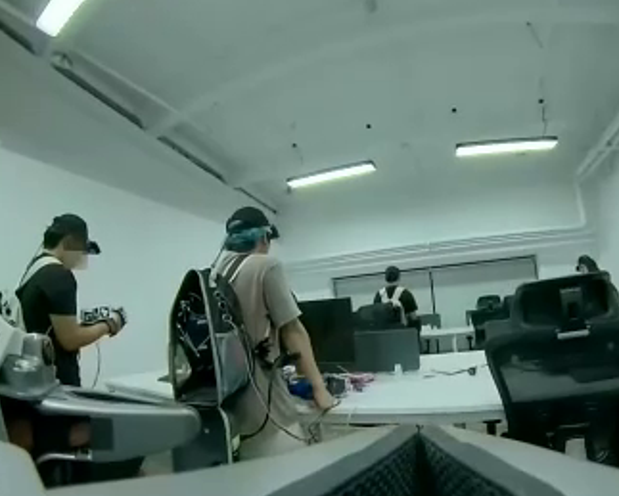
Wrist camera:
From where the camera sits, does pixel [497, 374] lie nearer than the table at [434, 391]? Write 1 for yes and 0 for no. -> 1
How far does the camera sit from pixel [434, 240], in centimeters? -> about 421.0 cm
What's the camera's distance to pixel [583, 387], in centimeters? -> about 54.4 cm
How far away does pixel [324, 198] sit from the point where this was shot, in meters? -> about 5.324 m
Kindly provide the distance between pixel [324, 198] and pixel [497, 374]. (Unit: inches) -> about 189.2 in
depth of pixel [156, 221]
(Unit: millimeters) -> about 3835 mm
